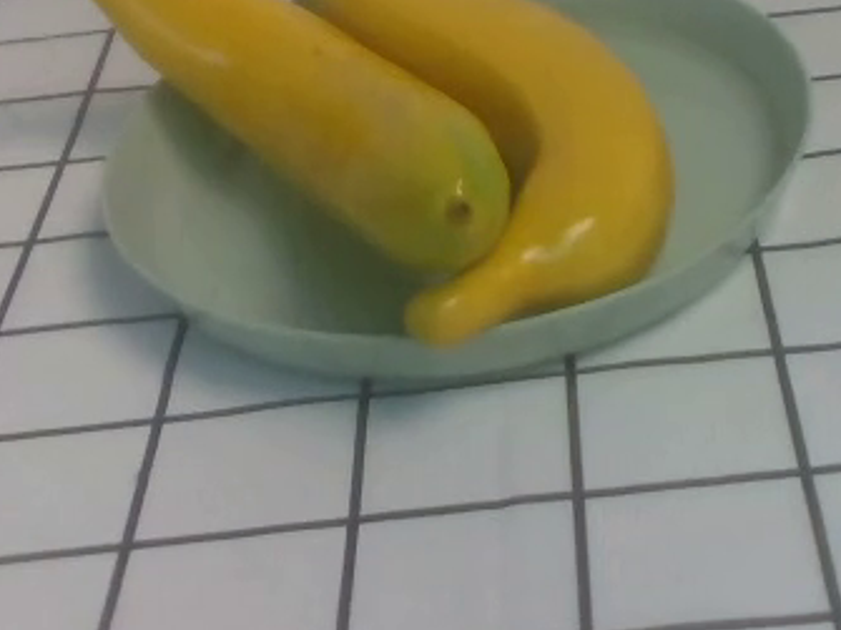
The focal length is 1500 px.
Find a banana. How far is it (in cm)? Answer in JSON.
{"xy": [382, 149], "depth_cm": 32.5}
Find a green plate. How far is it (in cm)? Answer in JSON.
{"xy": [269, 274], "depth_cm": 36.5}
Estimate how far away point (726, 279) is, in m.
0.35
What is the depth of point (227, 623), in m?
0.29
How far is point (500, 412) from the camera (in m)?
0.33
